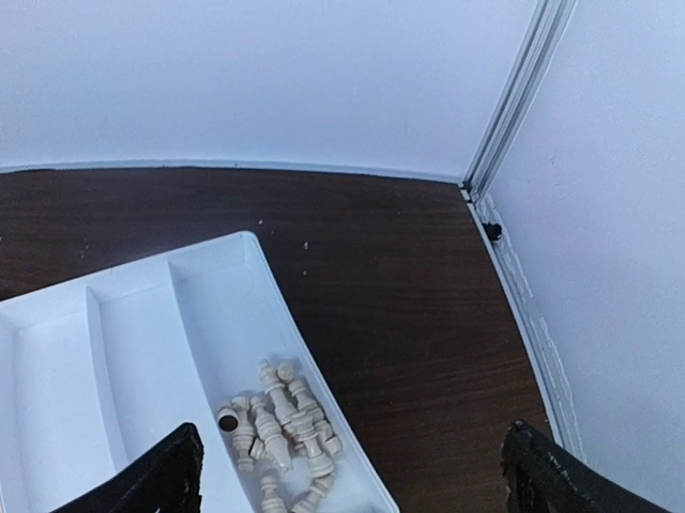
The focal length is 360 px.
* **the pawn at (x=268, y=426) camera range:** 23.3 cm
* **distance from fingertips to the white compartmented tray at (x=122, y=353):** 25.9 cm
* **lateral correction for the pawn at (x=268, y=426):** Left 5.8 cm
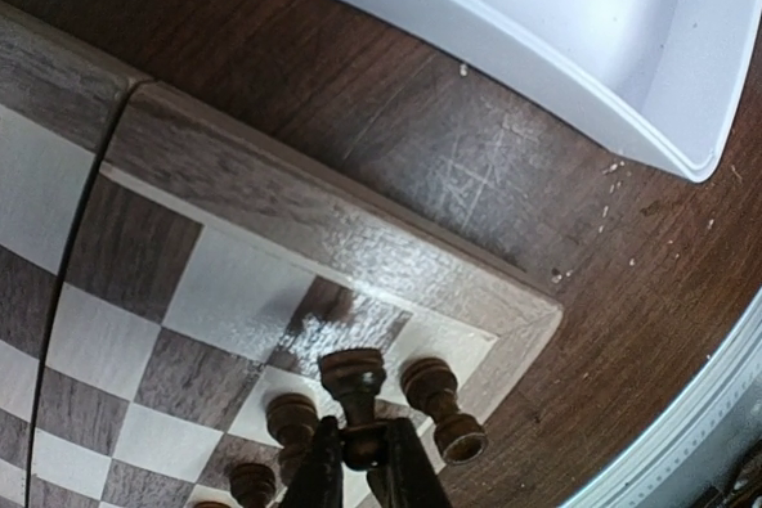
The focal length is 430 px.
* **the white compartmented tray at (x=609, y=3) camera range:** 12.2 cm
* **lateral correction for the white compartmented tray:** Right 8.4 cm
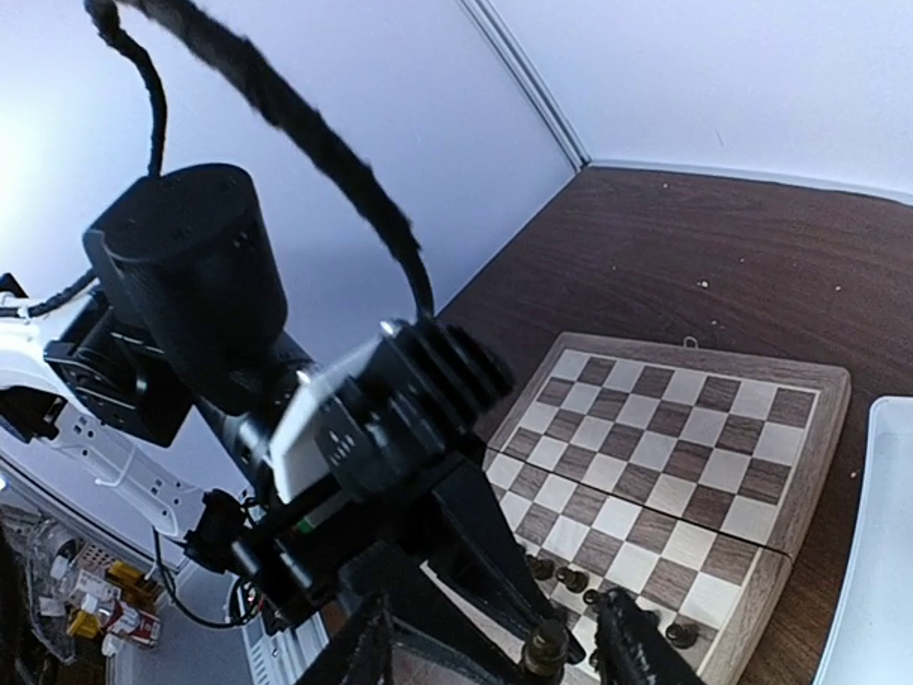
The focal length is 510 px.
* **the white tray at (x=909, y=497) camera range:** 24.0 cm
* **lateral correction for the white tray:** Right 27.0 cm
